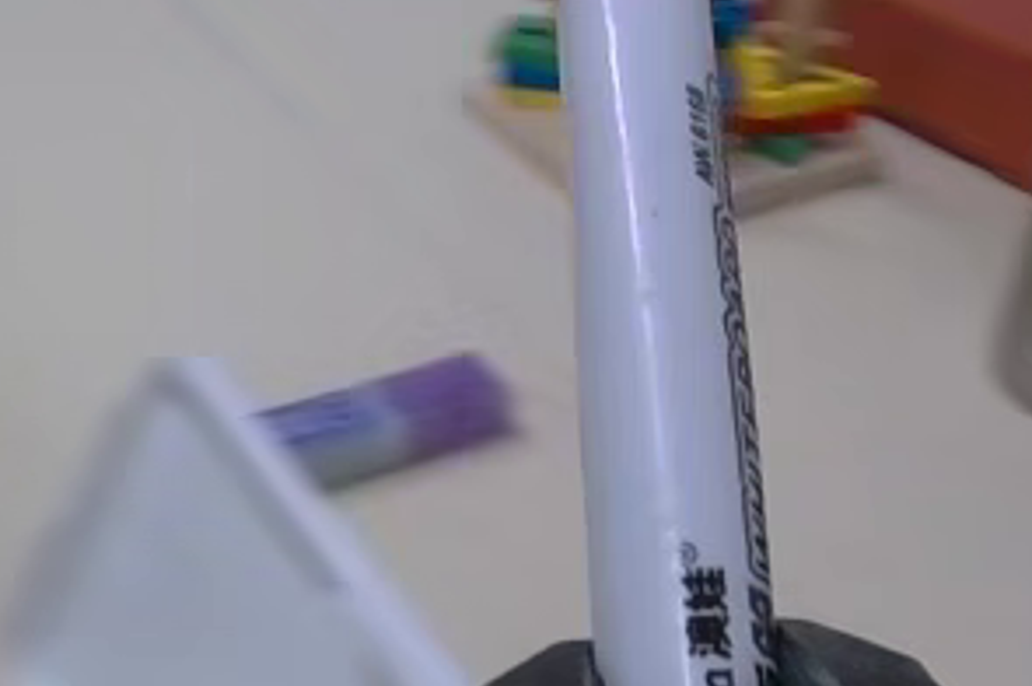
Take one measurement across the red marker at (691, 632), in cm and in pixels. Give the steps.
True size ≈ 1.2 cm
Endpoints: (597, 640), (771, 626)
Size in pixels = √((771 - 597)² + (640 - 626)²) = 175 px
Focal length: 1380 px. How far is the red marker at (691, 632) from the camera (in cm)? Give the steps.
Distance from the camera = focal length · true size / size in pixels = 1380 · 1.2 / 175 = 9.5 cm
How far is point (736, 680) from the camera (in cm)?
9.2
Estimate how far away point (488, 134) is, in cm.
54.3
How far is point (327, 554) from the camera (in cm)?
21.2
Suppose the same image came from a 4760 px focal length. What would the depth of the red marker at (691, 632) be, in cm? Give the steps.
Distance from the camera = focal length · true size / size in pixels = 4760 · 1.2 / 175 = 32.6 cm
